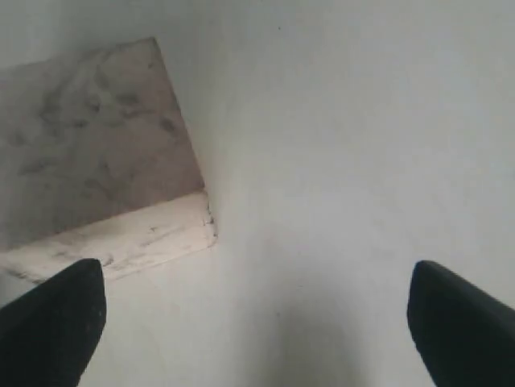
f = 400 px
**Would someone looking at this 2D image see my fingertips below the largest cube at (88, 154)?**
Yes.

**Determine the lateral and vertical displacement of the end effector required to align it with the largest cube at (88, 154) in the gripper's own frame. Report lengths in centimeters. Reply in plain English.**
The in-plane displacement from the gripper axis to the largest cube at (88, 154) amounts to 6.0 centimeters left and 2.9 centimeters up.

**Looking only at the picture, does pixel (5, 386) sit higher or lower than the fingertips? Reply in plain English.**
In the picture, pixel (5, 386) appears lower than the fingertips.

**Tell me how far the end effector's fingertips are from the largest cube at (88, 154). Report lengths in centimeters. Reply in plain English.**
The distance from the fingertips to the largest cube at (88, 154) is 7.7 centimeters.

